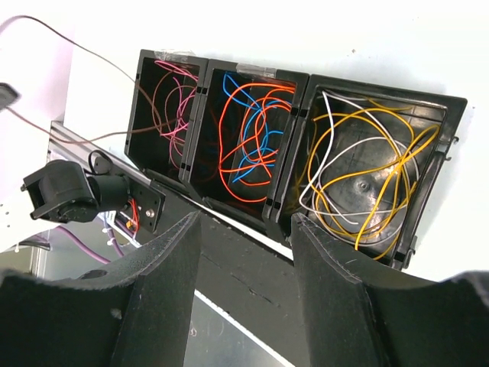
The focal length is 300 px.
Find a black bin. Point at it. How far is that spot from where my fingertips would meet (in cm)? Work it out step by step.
Where the fingertips would meet: pixel (245, 219), depth ≈ 14.9 cm
Black bin: pixel (359, 189), depth ≈ 32.0 cm
Ahead = object depth − fingertip depth = 32.0 − 14.9 = 17.1 cm
Right of the fingertips ≈ 12.1 cm
Down from the fingertips ≈ -1.3 cm
Total distance = √(ahead² + right² + down²) = √(17.1² + 12.1² + (-1.3)²) = 21.0 cm
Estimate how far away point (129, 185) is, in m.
0.52
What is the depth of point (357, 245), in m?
0.32
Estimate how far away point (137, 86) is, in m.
0.40
